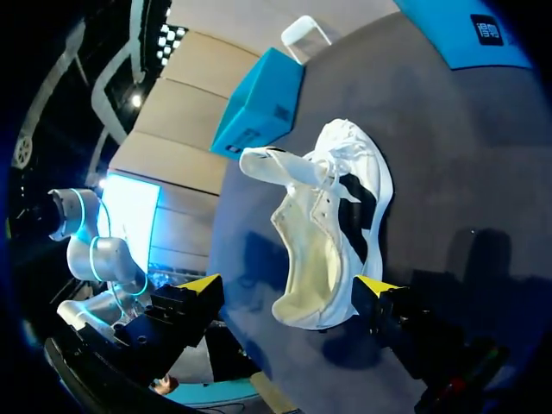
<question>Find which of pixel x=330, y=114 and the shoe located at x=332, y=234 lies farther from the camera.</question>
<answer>pixel x=330, y=114</answer>
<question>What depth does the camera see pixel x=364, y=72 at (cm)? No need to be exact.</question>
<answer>27</answer>
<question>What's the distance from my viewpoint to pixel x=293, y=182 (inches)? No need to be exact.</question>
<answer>8</answer>
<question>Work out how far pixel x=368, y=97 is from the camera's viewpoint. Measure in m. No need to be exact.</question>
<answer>0.26</answer>
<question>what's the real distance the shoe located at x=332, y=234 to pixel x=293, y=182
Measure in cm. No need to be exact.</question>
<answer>8</answer>
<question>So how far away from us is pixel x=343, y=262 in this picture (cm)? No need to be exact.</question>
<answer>16</answer>
